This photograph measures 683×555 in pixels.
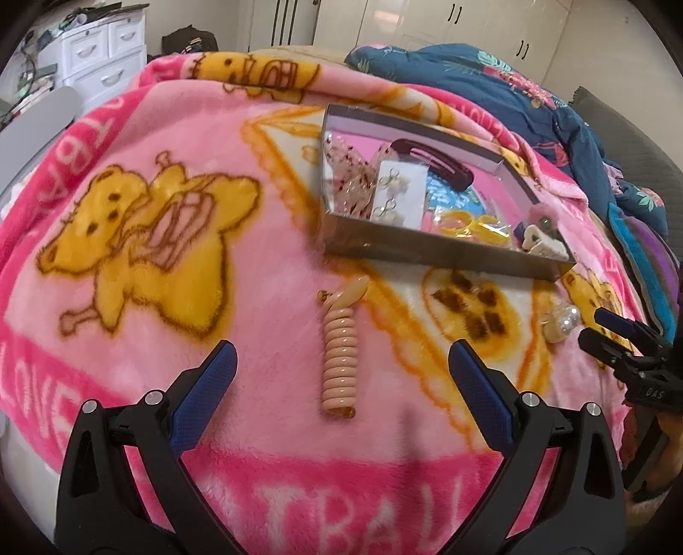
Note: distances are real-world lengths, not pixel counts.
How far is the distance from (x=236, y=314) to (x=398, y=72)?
72.9 centimetres

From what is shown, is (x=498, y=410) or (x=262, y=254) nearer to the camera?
(x=498, y=410)

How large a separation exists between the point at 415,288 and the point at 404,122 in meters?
0.256

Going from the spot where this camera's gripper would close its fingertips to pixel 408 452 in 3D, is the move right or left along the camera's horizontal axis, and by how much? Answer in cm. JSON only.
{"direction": "right", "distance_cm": 3.8}

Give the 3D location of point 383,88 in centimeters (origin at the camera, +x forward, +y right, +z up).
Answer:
(36.4, 7.3, 31.3)

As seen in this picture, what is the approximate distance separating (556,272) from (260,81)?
48.9 centimetres

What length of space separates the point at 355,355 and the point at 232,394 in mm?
69

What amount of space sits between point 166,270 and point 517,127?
28.19 inches

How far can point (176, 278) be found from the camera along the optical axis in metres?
0.140

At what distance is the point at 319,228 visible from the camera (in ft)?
0.604

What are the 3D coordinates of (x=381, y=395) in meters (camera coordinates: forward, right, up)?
(0.136, 0.023, -0.070)

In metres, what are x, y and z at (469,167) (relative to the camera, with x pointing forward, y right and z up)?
(0.352, 0.200, 0.162)

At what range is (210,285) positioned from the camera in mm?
149

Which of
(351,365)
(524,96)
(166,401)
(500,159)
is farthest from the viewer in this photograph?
(524,96)

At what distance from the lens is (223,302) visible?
0.478 feet

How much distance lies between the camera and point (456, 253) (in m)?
0.191

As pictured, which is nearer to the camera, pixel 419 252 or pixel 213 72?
pixel 419 252

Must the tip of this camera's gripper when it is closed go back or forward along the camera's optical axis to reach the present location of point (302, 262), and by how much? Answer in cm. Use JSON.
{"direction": "forward", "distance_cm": 5.3}

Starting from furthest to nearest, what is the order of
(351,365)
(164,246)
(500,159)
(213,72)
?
(500,159) → (213,72) → (164,246) → (351,365)

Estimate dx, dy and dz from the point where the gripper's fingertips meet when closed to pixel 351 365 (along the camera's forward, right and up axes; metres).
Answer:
(0.002, 0.006, -0.014)

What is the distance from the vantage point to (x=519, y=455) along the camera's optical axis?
0.140 feet

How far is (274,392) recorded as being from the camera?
0.407 feet

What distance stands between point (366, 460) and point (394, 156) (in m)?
0.240

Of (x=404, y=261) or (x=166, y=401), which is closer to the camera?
(x=166, y=401)

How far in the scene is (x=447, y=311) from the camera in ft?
0.598

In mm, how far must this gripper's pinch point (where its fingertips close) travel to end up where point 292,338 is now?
32

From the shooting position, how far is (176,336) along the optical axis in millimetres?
120
